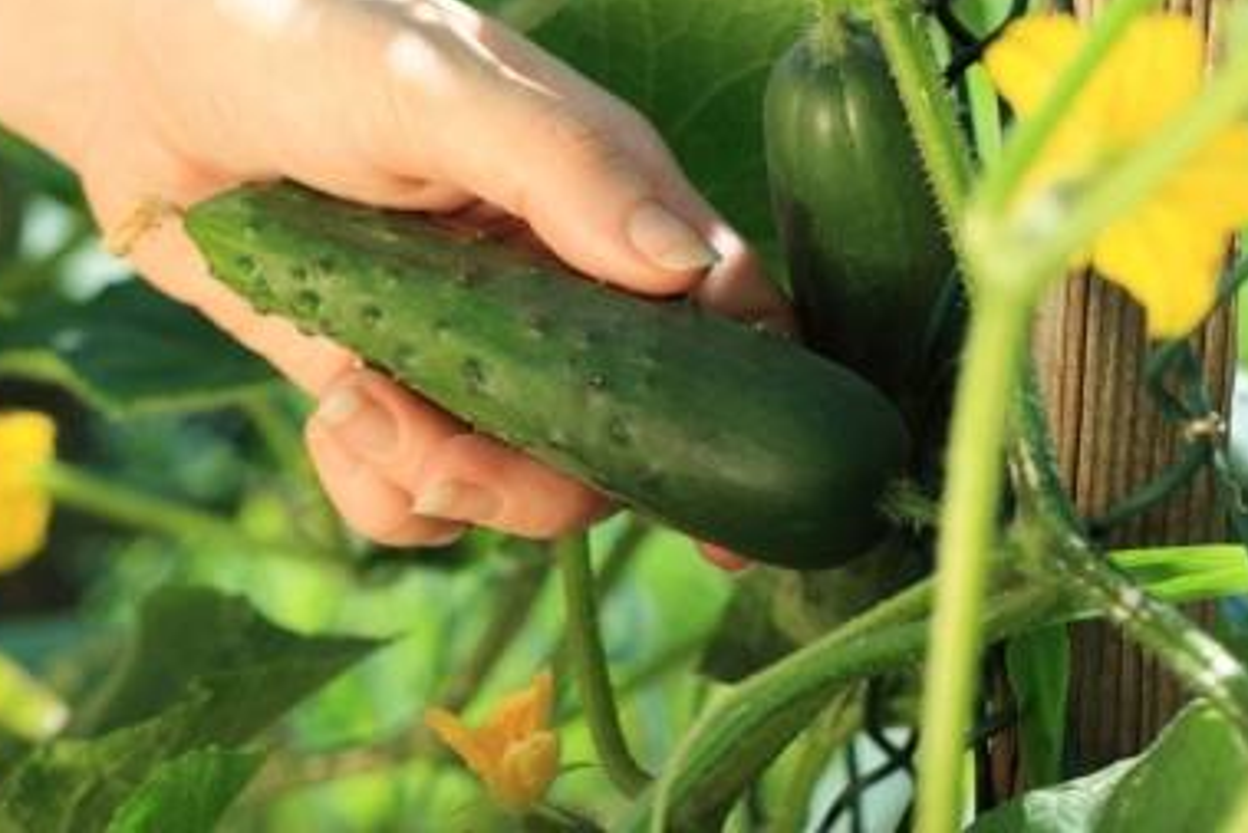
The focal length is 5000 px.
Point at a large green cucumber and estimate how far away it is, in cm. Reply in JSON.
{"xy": [581, 370], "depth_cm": 84.2}
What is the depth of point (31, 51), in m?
1.01
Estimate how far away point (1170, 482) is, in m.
0.82
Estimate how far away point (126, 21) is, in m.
0.98
